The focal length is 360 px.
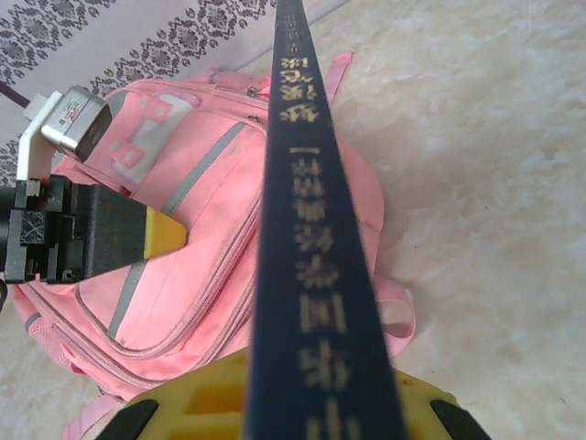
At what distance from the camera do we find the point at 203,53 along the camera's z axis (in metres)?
0.602

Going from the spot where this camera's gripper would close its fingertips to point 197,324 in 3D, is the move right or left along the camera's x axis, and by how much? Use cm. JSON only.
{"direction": "left", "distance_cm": 7.3}

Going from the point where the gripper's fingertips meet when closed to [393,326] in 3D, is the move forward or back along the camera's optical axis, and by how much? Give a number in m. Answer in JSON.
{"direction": "forward", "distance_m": 0.178}

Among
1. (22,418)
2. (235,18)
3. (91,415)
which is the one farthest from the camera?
(235,18)

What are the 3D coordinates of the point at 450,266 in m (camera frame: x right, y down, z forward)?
(0.121, 0.033, 0.276)

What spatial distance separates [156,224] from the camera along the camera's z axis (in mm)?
250

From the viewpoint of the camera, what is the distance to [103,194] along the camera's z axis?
0.744 feet

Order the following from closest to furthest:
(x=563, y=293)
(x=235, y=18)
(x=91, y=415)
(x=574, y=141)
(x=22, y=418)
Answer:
(x=563, y=293)
(x=574, y=141)
(x=91, y=415)
(x=22, y=418)
(x=235, y=18)

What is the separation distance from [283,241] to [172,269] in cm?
24.8

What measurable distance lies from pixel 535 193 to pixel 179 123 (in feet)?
1.055

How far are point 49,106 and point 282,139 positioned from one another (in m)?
0.235

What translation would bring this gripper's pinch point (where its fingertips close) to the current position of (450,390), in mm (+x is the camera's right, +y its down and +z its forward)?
(104, 75, 144)

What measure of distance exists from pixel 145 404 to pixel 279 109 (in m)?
0.064

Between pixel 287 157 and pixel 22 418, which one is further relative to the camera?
pixel 22 418

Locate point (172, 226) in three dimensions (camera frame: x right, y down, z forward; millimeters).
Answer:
(-89, 2, 264)

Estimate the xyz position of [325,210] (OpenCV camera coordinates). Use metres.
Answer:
(0.005, -0.002, 0.059)

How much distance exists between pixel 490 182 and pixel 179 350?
28.4 cm

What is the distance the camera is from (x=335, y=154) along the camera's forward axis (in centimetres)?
6.8

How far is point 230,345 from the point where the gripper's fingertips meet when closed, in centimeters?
18.3

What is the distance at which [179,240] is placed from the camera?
27.3 cm

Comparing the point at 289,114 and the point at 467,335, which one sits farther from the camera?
the point at 467,335

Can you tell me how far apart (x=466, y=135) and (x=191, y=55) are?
0.474 m

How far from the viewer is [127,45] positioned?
0.577 meters

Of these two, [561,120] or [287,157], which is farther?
[561,120]

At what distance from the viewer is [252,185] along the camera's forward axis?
0.282 m

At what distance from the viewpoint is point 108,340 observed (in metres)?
0.286

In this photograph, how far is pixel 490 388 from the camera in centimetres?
22.7
